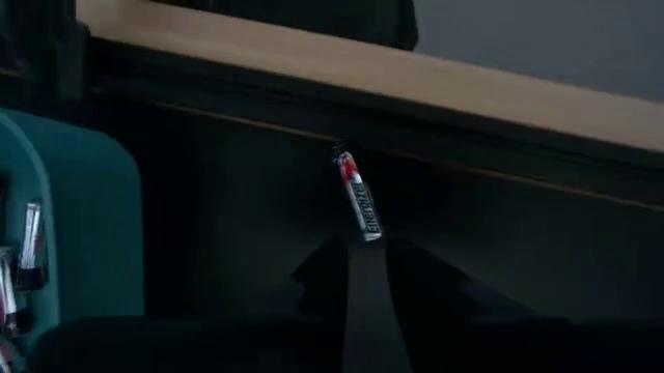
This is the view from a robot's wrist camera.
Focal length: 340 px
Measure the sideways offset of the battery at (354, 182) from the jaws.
Left by 0.2 centimeters
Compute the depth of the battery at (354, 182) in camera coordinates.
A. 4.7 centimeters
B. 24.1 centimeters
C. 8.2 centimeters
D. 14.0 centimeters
D
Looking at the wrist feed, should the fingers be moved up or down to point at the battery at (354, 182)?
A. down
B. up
B
